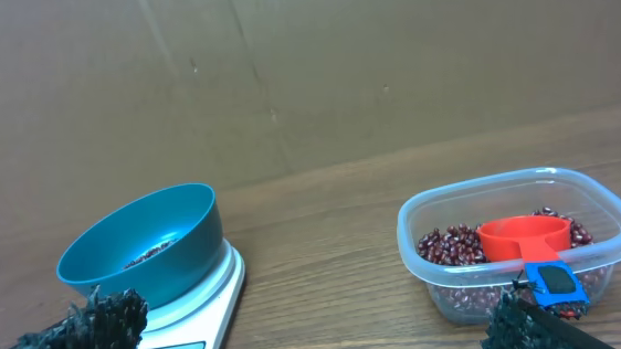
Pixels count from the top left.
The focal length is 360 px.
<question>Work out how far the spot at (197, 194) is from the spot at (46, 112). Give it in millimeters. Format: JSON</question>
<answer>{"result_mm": 433}</answer>
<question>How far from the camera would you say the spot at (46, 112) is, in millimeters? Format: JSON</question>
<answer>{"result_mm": 666}</answer>
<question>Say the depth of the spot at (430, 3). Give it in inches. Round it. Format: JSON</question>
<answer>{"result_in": 20}</answer>
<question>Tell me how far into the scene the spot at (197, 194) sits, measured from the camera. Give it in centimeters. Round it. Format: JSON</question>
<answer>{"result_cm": 44}</answer>
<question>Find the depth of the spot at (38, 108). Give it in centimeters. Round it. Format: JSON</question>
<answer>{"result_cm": 67}</answer>
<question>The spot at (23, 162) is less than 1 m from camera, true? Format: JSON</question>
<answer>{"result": true}</answer>
